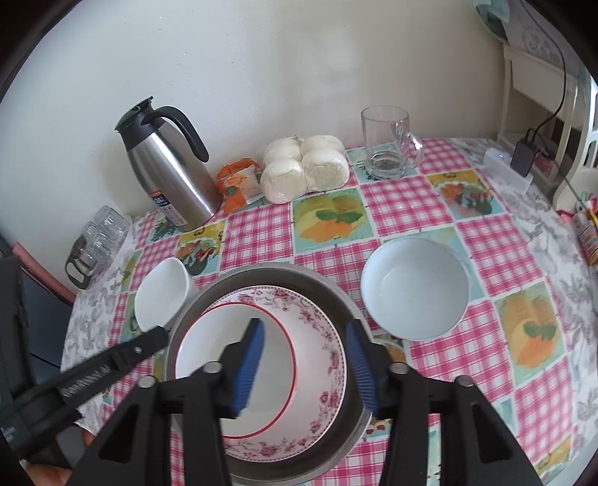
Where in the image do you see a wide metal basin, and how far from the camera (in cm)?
(299, 279), 23.0 cm

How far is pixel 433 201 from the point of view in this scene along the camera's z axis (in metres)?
0.310

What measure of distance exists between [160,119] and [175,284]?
0.952 feet

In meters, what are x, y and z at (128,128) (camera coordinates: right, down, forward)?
(-0.288, -0.224, 0.246)

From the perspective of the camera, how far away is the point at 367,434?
180mm

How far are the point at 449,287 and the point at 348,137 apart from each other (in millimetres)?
404

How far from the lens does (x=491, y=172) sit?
313mm

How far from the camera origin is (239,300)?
245 millimetres

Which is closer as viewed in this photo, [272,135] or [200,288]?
[200,288]

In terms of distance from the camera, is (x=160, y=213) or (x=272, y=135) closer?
(x=272, y=135)

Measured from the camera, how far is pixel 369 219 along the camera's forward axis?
321mm

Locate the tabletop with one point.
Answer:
[407, 209]

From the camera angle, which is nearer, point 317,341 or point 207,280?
point 317,341

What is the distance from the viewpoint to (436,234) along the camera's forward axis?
0.279m

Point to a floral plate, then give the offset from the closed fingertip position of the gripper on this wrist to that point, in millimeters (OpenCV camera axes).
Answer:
(318, 359), offset (13, 55, 77)

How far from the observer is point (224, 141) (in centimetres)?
44.7

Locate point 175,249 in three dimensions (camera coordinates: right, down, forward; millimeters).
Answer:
(-252, -27, 406)

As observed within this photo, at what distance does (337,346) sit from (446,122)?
569mm

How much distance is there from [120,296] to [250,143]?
45.5cm

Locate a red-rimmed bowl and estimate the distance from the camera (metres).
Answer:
(271, 374), 0.214 metres

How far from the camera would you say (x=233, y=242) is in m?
0.370
